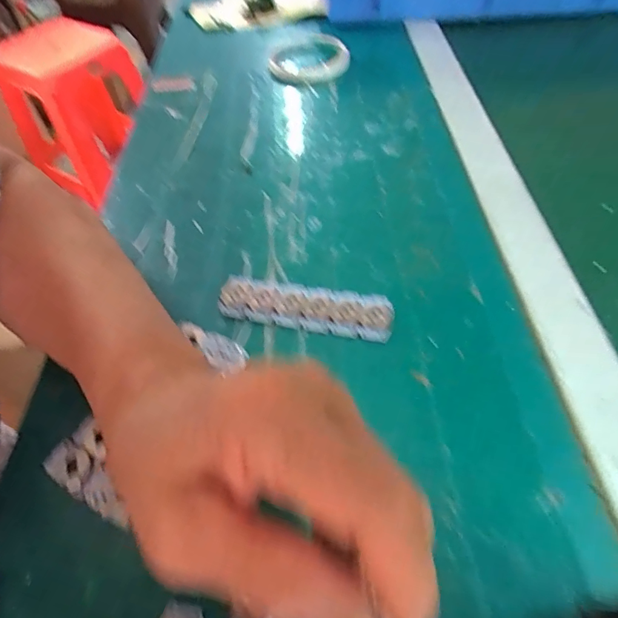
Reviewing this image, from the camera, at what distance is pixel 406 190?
359mm

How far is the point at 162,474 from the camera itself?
134 mm

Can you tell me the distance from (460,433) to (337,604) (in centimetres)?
13.4

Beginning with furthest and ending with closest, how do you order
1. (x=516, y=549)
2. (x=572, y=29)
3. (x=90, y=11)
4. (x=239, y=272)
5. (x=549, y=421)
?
(x=90, y=11) > (x=572, y=29) > (x=239, y=272) > (x=549, y=421) > (x=516, y=549)

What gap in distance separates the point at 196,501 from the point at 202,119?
408 mm

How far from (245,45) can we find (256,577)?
0.59m

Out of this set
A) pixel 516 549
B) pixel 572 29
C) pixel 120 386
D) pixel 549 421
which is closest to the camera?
pixel 120 386

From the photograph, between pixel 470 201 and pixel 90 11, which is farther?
pixel 90 11

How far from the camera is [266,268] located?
0.31 m

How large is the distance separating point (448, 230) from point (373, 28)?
0.36 m

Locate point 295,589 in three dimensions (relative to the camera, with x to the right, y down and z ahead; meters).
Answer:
(-0.004, 0.077, 0.122)

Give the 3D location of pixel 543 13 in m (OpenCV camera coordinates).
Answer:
(0.284, -0.359, 0.539)

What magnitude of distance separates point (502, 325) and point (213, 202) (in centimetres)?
23.6

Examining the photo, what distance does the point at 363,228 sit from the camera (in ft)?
1.08

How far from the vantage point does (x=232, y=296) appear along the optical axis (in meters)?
0.29

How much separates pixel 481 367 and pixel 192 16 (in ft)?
2.01

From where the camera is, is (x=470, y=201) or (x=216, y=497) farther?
(x=470, y=201)

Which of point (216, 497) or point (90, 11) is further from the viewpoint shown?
point (90, 11)

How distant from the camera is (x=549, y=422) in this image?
229mm

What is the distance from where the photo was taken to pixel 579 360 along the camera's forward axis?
267mm

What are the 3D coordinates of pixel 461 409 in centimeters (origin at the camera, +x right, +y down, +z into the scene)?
(8.2, 5.4, 23.8)

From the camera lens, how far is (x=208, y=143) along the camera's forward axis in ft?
1.39

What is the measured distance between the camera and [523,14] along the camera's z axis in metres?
0.53
